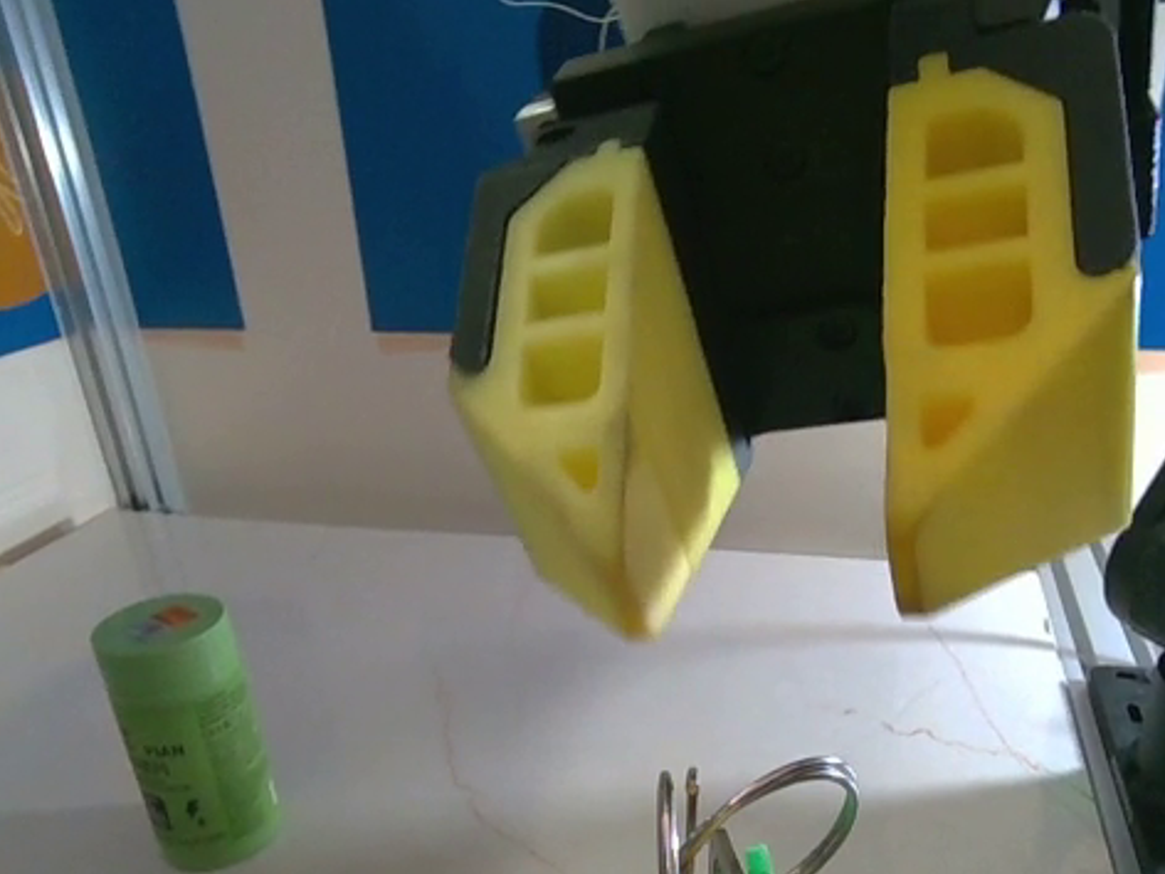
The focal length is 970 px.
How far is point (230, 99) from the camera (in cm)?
69.6
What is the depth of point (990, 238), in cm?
10.7
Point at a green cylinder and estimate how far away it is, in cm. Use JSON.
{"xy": [171, 662], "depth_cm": 36.3}
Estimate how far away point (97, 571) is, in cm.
67.4
